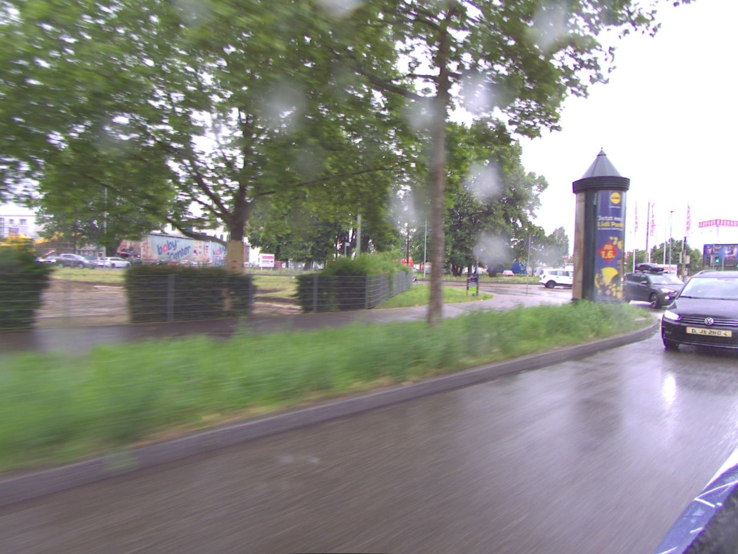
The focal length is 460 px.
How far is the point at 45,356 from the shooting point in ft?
21.7

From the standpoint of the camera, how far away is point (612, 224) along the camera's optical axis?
15.0 meters

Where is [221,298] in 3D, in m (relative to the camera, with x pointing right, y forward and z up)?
(-4.52, 13.71, -0.62)

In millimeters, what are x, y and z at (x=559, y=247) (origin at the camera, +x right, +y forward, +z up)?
(31115, 77067, 4717)

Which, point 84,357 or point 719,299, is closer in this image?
point 84,357

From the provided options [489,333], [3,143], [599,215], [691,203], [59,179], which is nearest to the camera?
[489,333]

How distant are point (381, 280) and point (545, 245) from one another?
221ft

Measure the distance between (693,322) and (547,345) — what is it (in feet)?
10.6

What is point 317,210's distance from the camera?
853 inches

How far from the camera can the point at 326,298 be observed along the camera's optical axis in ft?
53.7

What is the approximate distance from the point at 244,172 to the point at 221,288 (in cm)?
347

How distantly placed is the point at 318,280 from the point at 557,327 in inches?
332

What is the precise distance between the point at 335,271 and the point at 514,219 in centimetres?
6217

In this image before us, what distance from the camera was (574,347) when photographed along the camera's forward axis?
352 inches

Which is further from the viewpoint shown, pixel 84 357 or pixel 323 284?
pixel 323 284

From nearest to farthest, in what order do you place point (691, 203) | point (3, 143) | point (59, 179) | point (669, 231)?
point (3, 143) < point (59, 179) < point (691, 203) < point (669, 231)

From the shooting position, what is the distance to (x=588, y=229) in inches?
598

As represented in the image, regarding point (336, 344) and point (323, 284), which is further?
point (323, 284)

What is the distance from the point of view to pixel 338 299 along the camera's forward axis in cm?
1697

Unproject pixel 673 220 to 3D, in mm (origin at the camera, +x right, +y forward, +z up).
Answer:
(46110, 72562, 8211)

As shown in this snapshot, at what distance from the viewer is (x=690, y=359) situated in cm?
894

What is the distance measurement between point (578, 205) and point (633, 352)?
7.77 m

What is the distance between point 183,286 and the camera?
1284 cm
